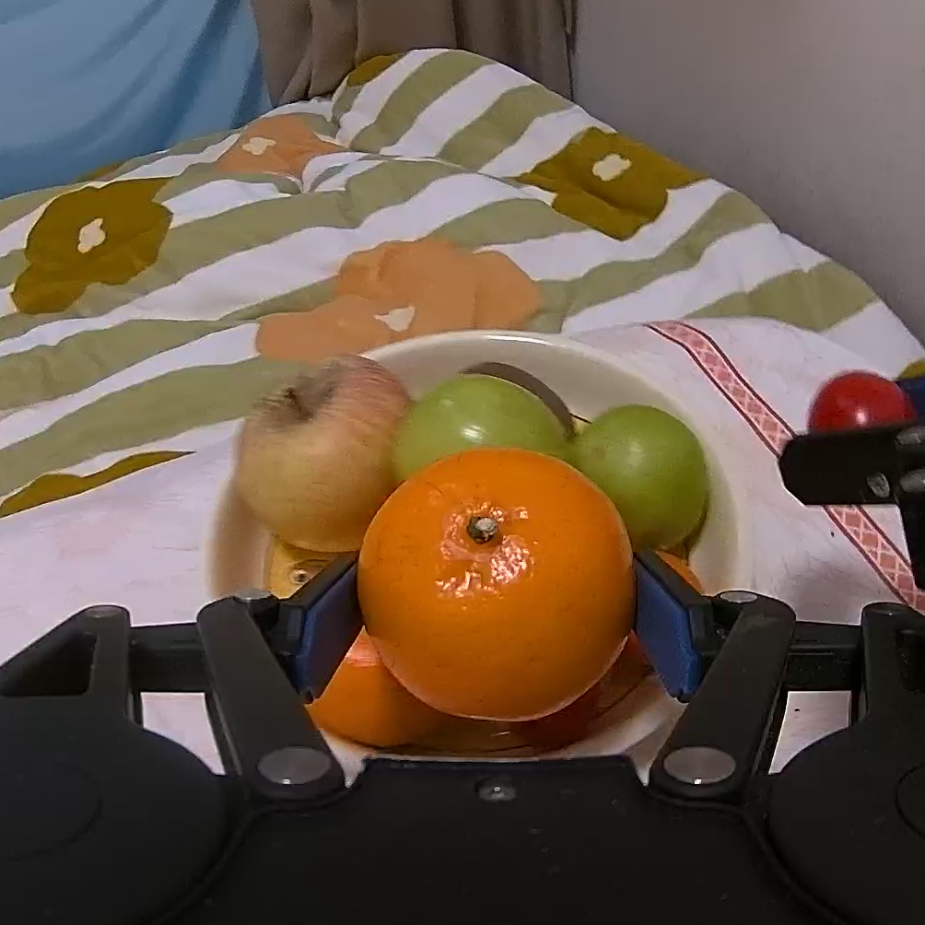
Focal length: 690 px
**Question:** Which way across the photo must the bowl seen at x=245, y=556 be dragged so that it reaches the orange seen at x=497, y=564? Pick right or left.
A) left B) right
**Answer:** B

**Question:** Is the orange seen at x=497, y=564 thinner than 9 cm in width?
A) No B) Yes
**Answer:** B

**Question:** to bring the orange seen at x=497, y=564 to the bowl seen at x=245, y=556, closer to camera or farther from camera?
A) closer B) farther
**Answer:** B

